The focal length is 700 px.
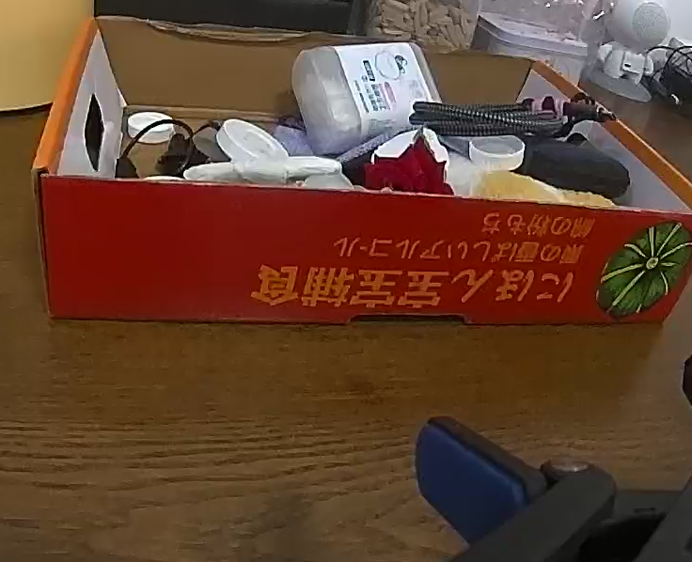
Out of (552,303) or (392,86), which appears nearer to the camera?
(552,303)

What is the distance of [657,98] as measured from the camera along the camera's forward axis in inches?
30.46

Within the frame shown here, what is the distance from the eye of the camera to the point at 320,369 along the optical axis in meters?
0.288

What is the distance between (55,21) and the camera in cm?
42.0

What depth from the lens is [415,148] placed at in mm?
332

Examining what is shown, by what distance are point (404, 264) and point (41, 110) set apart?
0.299 meters

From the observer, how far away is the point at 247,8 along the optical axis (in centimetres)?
56.7

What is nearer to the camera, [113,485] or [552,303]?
[113,485]

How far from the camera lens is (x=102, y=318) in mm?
283

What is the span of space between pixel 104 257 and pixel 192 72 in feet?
0.748

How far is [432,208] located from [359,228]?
0.100 ft

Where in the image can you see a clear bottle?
(364, 89)

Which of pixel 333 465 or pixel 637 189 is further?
pixel 637 189

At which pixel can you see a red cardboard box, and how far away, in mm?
(350, 282), 296 mm

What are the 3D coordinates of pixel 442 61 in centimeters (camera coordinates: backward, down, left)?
(-48.6, -15.5, -7.3)

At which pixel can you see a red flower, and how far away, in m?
(411,169), 0.327 m

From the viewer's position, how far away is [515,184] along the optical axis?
33.5 centimetres

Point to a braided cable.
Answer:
[500, 117]

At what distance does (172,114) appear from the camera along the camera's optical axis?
1.507 feet

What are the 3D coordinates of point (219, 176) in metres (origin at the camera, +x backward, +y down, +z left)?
(-0.317, -0.048, 0.058)

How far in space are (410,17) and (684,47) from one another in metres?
0.385
